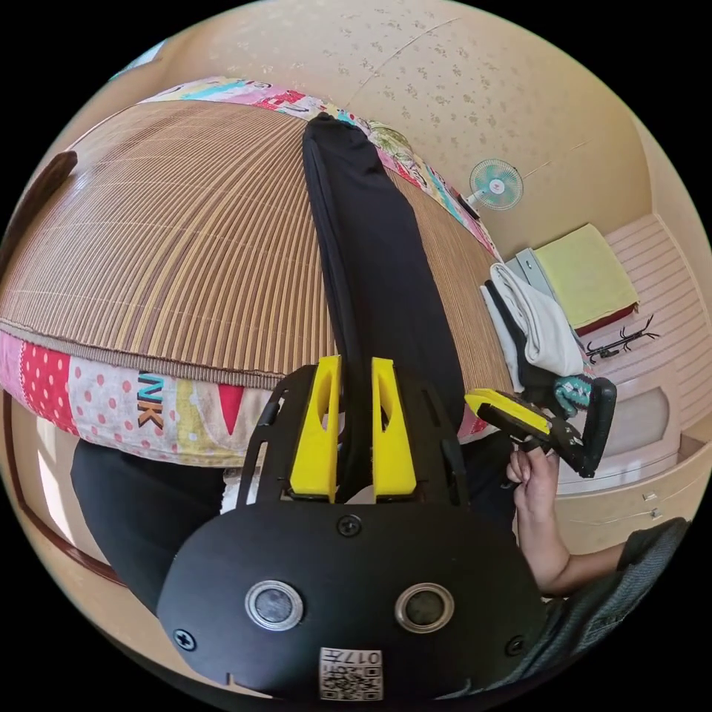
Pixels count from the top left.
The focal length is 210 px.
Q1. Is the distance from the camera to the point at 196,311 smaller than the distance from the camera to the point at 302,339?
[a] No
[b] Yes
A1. [b] Yes

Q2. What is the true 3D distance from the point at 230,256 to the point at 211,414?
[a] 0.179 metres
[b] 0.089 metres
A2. [a] 0.179 metres

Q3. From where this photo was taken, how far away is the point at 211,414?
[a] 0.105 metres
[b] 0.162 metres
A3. [b] 0.162 metres

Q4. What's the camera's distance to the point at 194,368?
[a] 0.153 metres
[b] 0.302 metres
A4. [a] 0.153 metres

